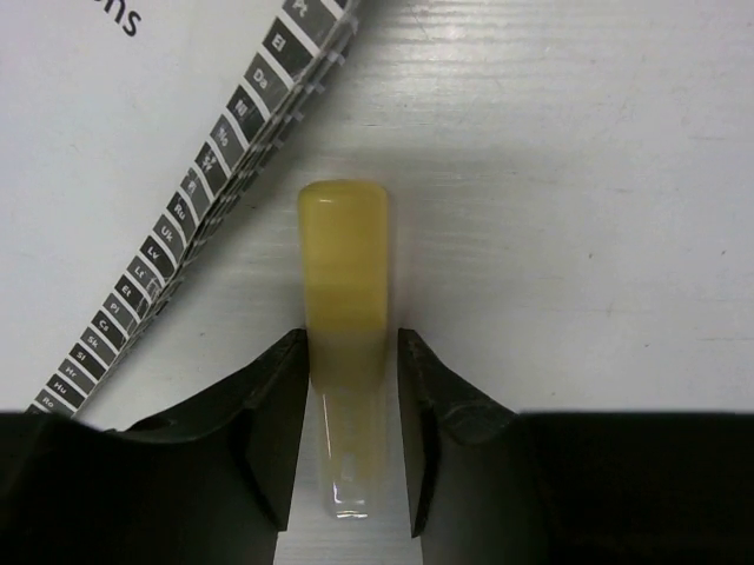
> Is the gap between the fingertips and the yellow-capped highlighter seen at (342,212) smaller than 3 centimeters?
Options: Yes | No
No
